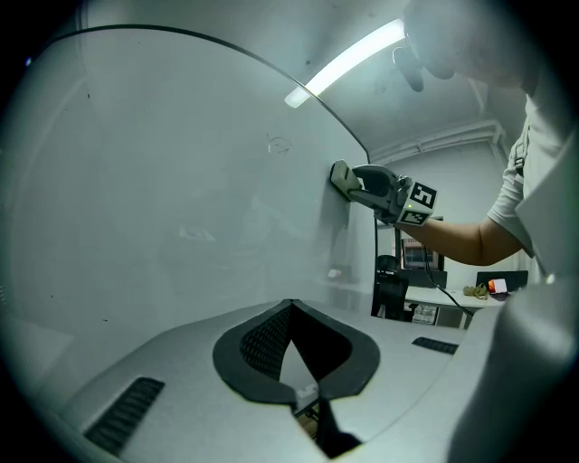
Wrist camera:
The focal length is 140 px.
[request] Check which of the point at [210, 273] and the point at [336, 179] is farther from the camera.
[reply] The point at [336, 179]
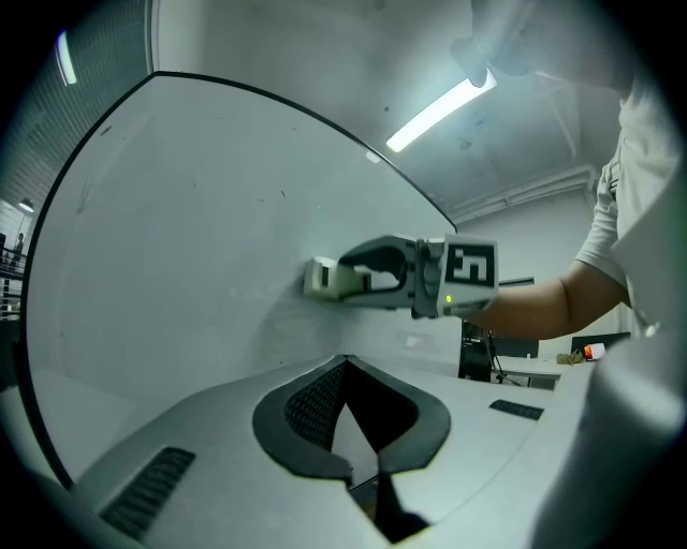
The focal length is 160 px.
[request] Check which of the point at [269, 224] and the point at [379, 350] is farther from the camera.
[reply] The point at [379, 350]
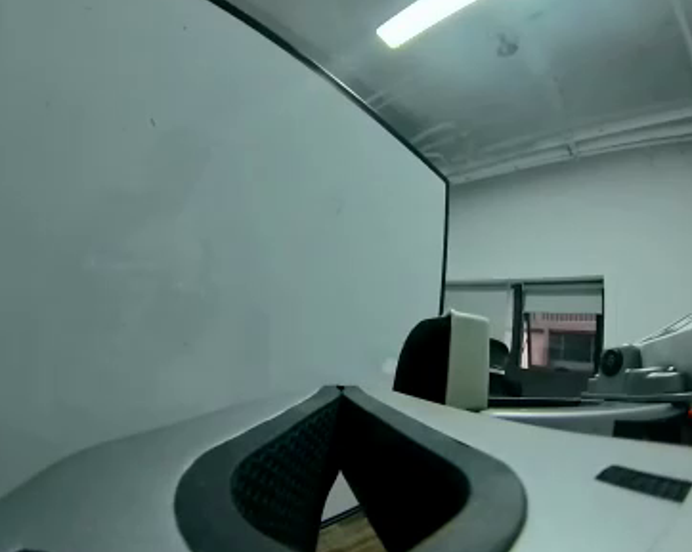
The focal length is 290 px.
[request] Check which of the point at [413, 216] and the point at [205, 182] is farther from the camera.
[reply] The point at [413, 216]
